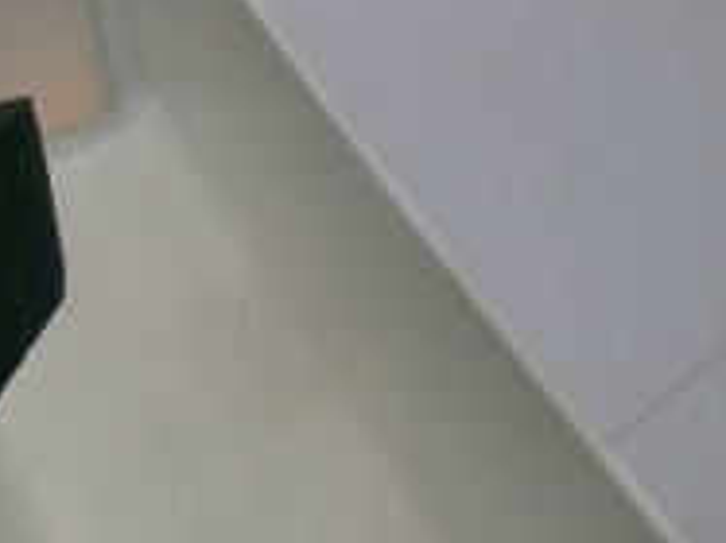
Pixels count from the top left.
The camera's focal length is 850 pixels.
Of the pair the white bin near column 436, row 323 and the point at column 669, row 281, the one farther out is the point at column 669, row 281.
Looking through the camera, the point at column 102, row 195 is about 10 in away.
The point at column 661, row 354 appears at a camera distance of 10 in.
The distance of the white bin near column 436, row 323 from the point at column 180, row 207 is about 5 in.
